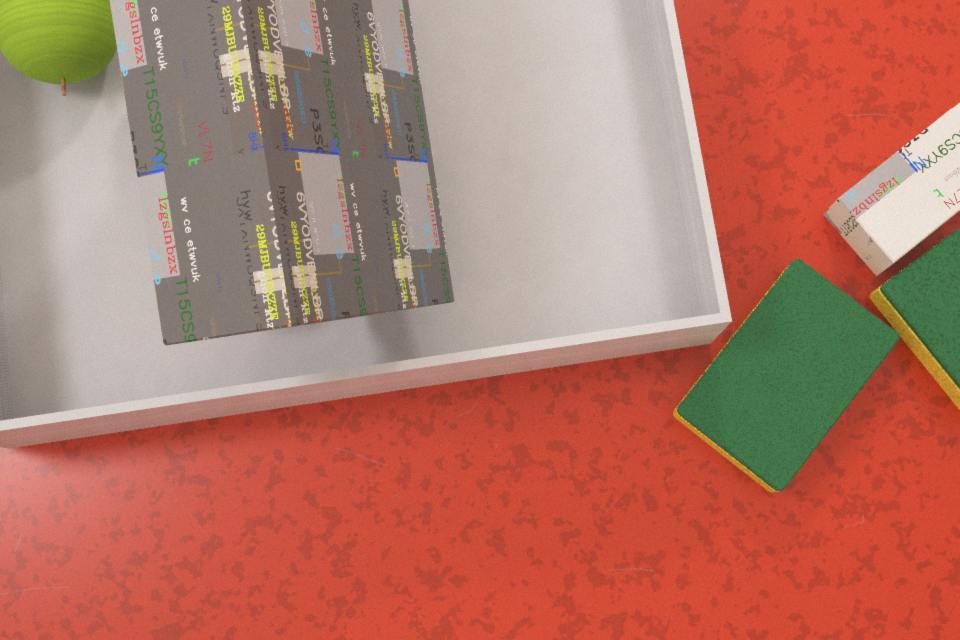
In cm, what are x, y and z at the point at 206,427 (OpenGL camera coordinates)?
(-15.4, -6.1, -71.6)

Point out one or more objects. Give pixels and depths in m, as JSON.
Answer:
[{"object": "sponge", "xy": [786, 376], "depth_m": 0.685}]

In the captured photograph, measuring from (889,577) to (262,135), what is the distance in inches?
16.23

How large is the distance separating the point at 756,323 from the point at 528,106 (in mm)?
182

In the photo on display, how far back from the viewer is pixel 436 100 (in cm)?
74.1

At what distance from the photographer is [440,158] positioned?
73.5cm

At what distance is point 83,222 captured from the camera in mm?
736

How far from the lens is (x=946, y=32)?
0.740 m

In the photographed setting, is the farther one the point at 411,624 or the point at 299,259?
the point at 411,624

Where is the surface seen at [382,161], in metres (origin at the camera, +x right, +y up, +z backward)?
(-0.048, 0.078, -0.624)

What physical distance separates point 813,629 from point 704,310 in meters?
0.182

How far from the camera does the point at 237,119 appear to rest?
21.01 inches

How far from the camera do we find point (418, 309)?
0.720 m

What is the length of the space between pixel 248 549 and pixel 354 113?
10.05 inches

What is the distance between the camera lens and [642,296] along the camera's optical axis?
717mm

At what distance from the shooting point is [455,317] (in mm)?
719

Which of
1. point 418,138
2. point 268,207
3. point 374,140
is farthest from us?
point 418,138

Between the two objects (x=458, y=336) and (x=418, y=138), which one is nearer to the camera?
(x=418, y=138)
